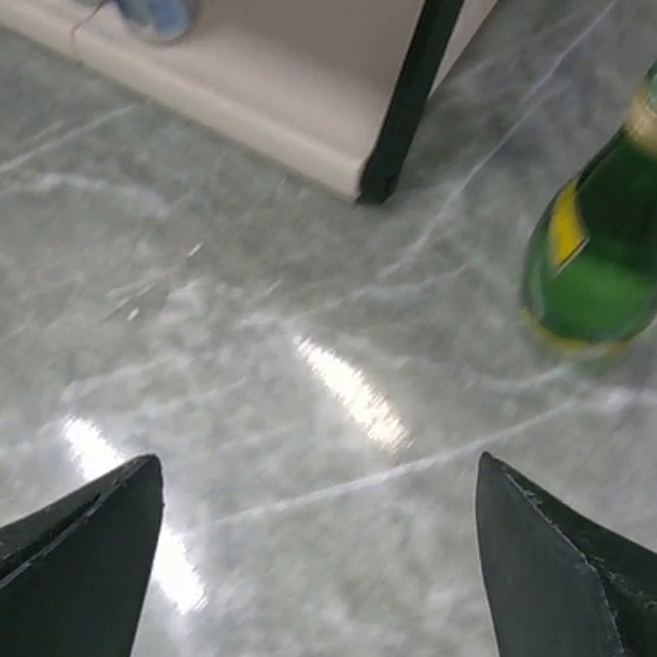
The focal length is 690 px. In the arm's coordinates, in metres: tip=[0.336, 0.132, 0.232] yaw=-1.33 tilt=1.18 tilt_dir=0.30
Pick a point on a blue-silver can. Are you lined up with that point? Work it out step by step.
Blue-silver can: at (157, 4)
Spot straight below the gripper: (391, 547)
Gap right in the picture ≈ -0.131 m
Gap up in the picture ≈ 0.318 m
Picture right, in the arm's axes = (cos(yaw), sin(yaw)) = (cos(-1.33), sin(-1.33)) = (0.238, -0.971)
Picture up, in the arm's axes = (-sin(yaw), cos(yaw)) = (0.971, 0.238)
Move = gap right * picture right + gap up * picture up = -0.131 * (0.238, -0.971) + 0.318 * (0.971, 0.238) = (0.278, 0.203) m
Goal = tip + move = (0.336, 0.132) + (0.278, 0.203) = (0.614, 0.335) m
Distance to move = sqrt(0.278^2 + 0.203^2) = 0.344 m
Lined up (within 0.02 m)? 0.344 >= 0.02, so no
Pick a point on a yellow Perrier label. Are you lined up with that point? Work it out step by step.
Yellow Perrier label: at (567, 239)
Spot straight below the gripper: (391, 547)
Gap right in the picture ≈ 0.082 m
Gap up in the picture ≈ 0.114 m
Picture right, in the arm's axes = (cos(yaw), sin(yaw)) = (cos(-1.33), sin(-1.33)) = (0.238, -0.971)
Picture up, in the arm's axes = (-sin(yaw), cos(yaw)) = (0.971, 0.238)
Move = gap right * picture right + gap up * picture up = 0.082 * (0.238, -0.971) + 0.114 * (0.971, 0.238) = (0.130, -0.052) m
Goal = tip + move = (0.336, 0.132) + (0.130, -0.052) = (0.466, 0.080) m
Distance to move = sqrt(0.130^2 + (-0.052)^2) = 0.140 m
Lined up (within 0.02 m)? 0.140 >= 0.02, so no
